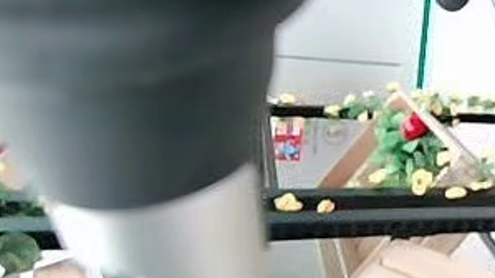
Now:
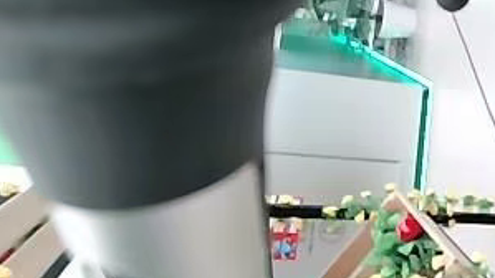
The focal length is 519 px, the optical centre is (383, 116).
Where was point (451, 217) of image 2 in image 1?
[455, 117]
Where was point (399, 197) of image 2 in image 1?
[403, 97]
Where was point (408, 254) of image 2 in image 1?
[412, 151]
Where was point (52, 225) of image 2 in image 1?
hidden
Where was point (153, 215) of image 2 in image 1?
on the gripper
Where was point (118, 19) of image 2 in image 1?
on the gripper
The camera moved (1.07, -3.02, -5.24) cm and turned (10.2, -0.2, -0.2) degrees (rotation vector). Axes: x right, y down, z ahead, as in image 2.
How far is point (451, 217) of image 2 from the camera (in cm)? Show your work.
Same point in image 1: (455, 117)
Lens distortion: small
With the camera's turn undone = (455, 117) rotated by (-10.2, 0.2, 0.2) degrees = (458, 211)
Parallax in x = 458 - 451 = 7 px, too small to triangulate
Depth by eye ~ 160.8 cm
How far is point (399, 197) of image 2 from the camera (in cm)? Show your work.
Same point in image 1: (403, 97)
Lens distortion: small
With the camera's turn undone = (403, 97) rotated by (-10.2, 0.2, 0.2) degrees = (405, 190)
Parallax in y = 190 - 197 = -7 px, too small to triangulate
Depth by eye ~ 151.4 cm
